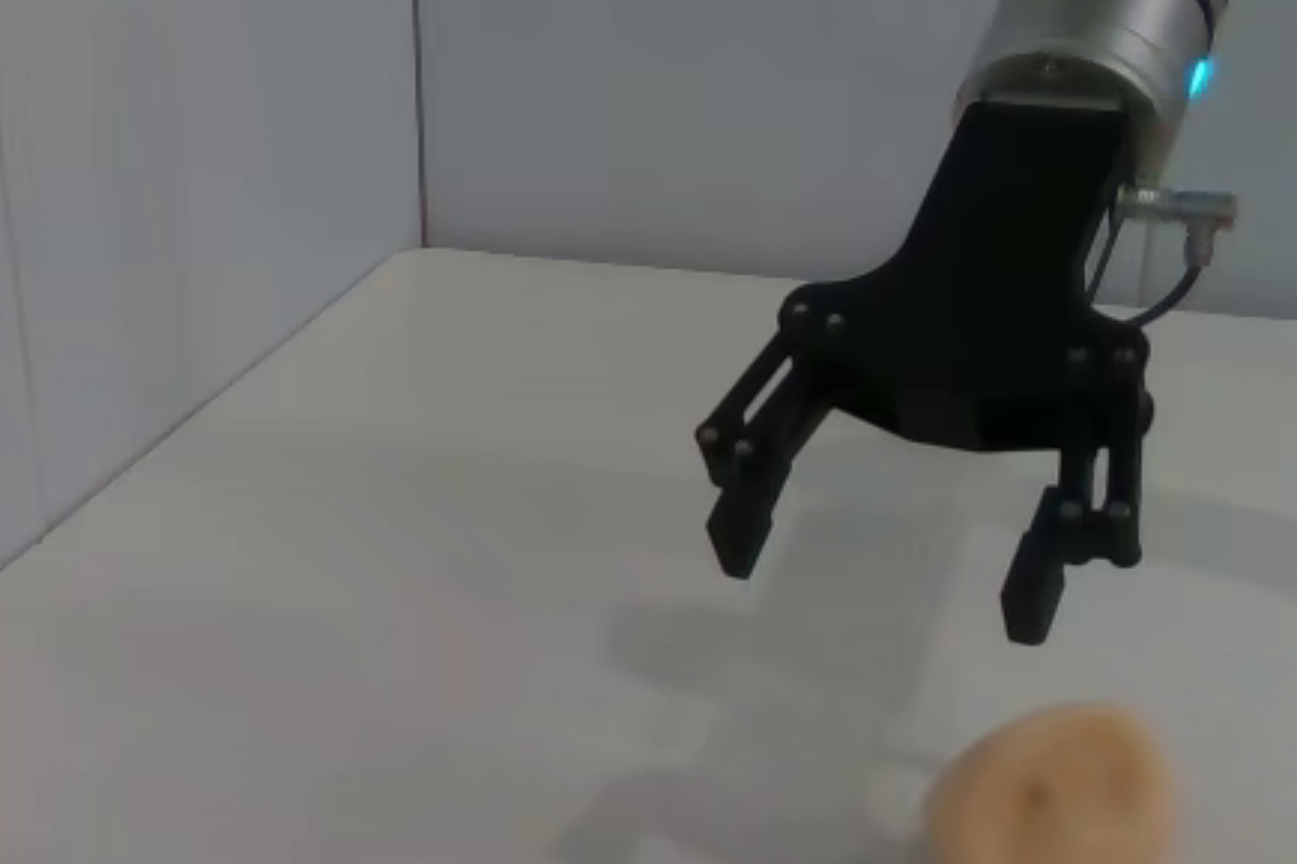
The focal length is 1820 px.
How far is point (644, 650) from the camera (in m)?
0.622
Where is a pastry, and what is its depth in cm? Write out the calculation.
Pixel: (1053, 814)
Edge pixels: (924, 817), (1175, 817)
Span in the image = 1175 − 924 = 251 px
Real span ≈ 6.4 cm
Distance from the camera = focal length × real span ÷ span in the image = 1820 × 6.4 ÷ 251 = 46.4 cm
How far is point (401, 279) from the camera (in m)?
0.980
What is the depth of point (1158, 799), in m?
0.482
